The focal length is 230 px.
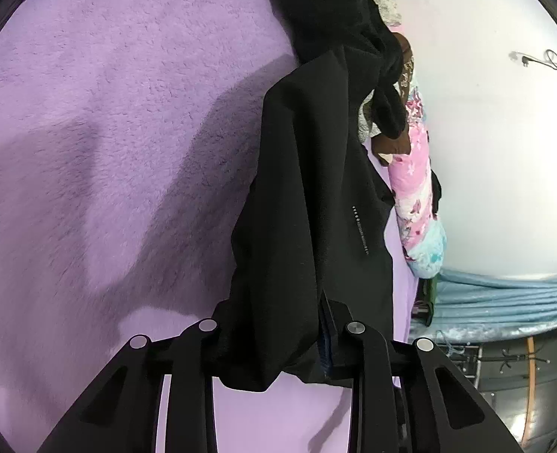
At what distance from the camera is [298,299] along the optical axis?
0.09 metres

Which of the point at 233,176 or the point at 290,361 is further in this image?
the point at 233,176

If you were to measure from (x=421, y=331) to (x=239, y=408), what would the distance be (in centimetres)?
169.4

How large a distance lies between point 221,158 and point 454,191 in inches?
58.22

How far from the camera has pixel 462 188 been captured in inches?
41.53

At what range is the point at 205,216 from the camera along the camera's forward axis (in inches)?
6.06

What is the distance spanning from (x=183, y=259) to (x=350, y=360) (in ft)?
0.38

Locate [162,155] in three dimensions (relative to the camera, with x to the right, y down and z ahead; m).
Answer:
(-0.073, -0.045, 0.127)

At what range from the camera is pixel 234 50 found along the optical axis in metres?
0.17

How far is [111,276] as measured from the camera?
3.87 inches

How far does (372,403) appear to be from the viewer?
0.138 ft

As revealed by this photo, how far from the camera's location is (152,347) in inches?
2.62

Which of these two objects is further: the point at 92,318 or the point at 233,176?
the point at 233,176

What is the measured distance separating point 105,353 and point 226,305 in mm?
85

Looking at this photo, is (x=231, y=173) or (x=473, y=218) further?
(x=473, y=218)

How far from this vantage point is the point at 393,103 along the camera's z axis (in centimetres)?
37.6

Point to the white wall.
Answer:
(509, 155)

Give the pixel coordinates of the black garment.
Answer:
(307,196)

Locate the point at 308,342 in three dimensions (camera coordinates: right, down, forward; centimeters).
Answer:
(1.3, 4.9, 8.8)
